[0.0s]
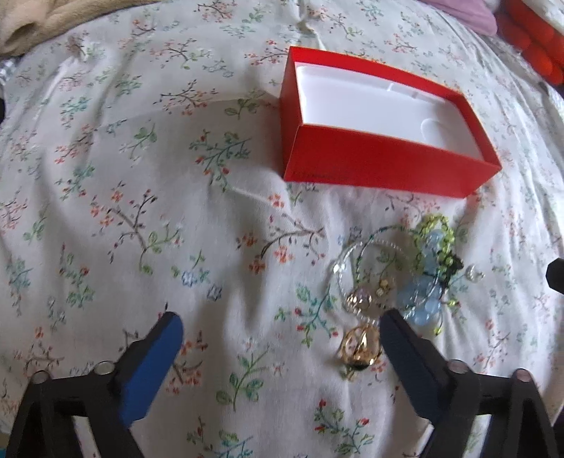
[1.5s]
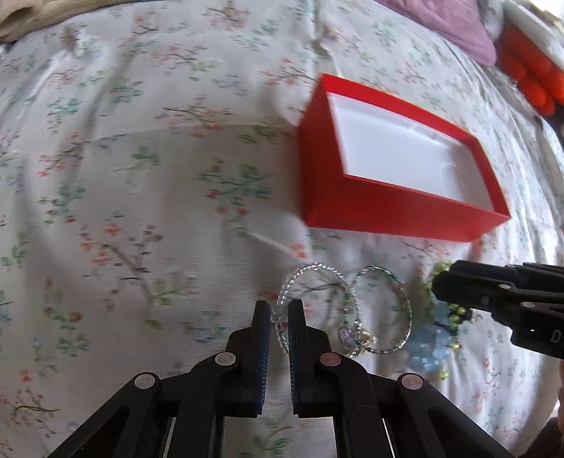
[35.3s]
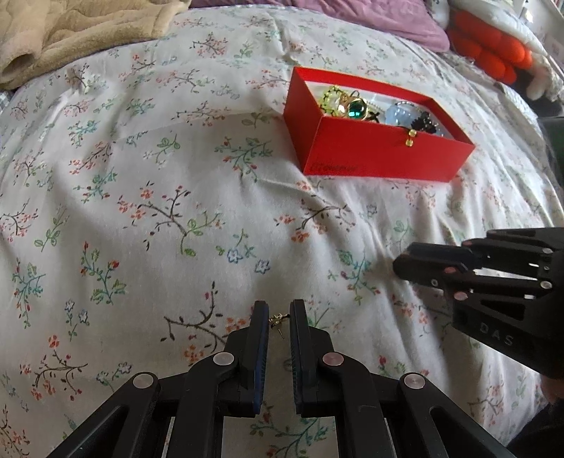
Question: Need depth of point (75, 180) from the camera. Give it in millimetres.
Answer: Around 177 mm.

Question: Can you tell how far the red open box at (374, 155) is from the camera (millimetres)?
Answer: About 198 mm from the camera.

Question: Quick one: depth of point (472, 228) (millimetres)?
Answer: The camera is 217 mm from point (472, 228).

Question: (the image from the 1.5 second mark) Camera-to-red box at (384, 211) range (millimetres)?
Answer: The depth is 150 mm.

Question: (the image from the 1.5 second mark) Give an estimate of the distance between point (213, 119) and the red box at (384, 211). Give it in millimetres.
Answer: roughly 139 mm

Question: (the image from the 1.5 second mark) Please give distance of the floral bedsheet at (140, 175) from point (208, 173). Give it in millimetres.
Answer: Around 48 mm.

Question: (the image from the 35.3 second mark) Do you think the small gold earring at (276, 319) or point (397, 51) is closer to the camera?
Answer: The small gold earring at (276, 319) is closer to the camera.

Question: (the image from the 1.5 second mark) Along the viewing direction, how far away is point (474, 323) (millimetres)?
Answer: Point (474, 323) sits about 183 mm away.

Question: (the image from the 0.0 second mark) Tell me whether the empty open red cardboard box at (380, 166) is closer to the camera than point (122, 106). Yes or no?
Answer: yes

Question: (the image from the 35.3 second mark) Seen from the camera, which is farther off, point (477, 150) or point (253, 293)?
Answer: Point (477, 150) is more distant.

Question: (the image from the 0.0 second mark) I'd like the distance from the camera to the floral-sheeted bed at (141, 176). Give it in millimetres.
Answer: Its depth is about 169 mm.

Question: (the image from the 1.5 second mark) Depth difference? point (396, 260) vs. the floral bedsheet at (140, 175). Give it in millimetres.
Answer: That's about 25 mm.

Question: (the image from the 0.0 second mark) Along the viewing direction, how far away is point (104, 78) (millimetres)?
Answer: Roughly 219 mm from the viewpoint.

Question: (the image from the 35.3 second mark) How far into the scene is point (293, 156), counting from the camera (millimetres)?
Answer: It's 209 mm away.

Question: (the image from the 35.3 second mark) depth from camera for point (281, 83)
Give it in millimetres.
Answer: I'd say 275 mm.

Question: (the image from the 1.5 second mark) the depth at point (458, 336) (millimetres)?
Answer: It's about 173 mm away.

